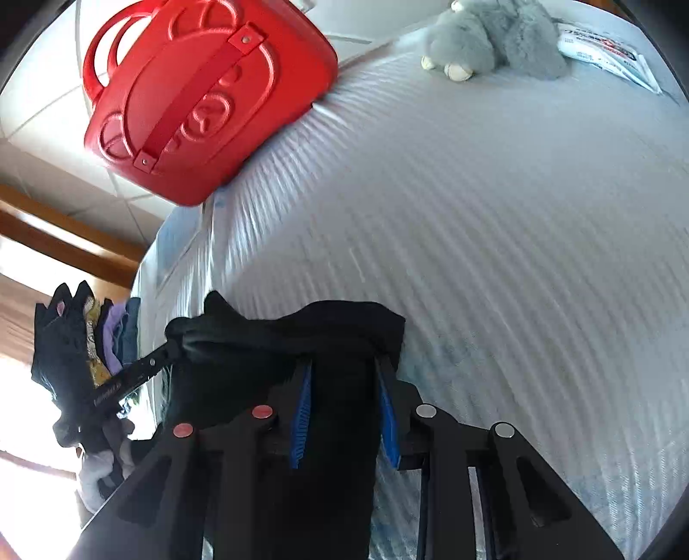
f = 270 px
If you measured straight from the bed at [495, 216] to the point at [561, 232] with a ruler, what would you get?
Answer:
0.042 meters.
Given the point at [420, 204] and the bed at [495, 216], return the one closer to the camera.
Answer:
The bed at [495, 216].
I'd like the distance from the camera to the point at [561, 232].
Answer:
0.104 meters.
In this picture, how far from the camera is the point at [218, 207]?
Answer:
0.338 meters.
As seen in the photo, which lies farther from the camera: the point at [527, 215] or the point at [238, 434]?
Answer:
The point at [527, 215].
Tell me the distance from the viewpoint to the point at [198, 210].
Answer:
0.378 meters.
